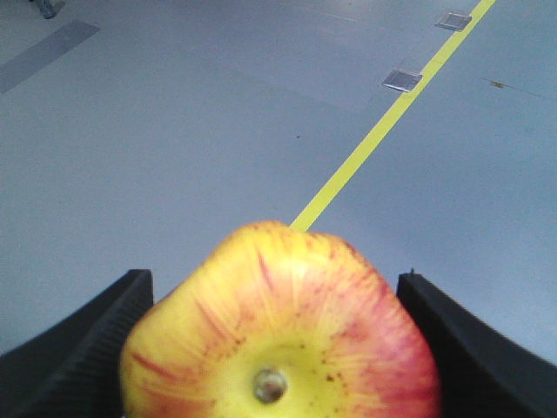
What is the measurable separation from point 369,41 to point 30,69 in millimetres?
1637

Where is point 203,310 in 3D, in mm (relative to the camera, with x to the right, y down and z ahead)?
(-15, 24, 89)

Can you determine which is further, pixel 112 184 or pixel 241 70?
pixel 241 70

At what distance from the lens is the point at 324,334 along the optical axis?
0.089m

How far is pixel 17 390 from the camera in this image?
0.067m

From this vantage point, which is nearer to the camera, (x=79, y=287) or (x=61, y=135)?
(x=79, y=287)

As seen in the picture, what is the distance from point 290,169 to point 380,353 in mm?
1398

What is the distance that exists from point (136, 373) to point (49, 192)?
66.56 inches

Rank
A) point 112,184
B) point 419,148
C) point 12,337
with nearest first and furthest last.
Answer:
1. point 12,337
2. point 419,148
3. point 112,184

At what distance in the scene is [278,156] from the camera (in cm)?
152.9

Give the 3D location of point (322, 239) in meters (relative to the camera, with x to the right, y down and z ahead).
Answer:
(0.010, 0.011, 0.101)

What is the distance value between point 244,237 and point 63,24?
2.764 metres

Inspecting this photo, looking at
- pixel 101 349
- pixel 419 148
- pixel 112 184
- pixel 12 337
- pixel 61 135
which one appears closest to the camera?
pixel 101 349

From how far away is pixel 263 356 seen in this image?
8.8cm

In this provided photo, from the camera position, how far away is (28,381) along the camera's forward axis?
0.069 meters

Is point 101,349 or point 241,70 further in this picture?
point 241,70

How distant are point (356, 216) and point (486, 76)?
2.622ft

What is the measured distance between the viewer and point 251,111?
170.8 cm

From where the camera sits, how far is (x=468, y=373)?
8.2 centimetres

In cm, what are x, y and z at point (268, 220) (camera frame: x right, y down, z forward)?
(-3.1, 8.4, 135.6)

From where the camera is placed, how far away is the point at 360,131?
1.546m

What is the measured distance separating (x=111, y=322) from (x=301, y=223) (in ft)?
4.096

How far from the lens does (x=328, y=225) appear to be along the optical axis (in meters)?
1.312
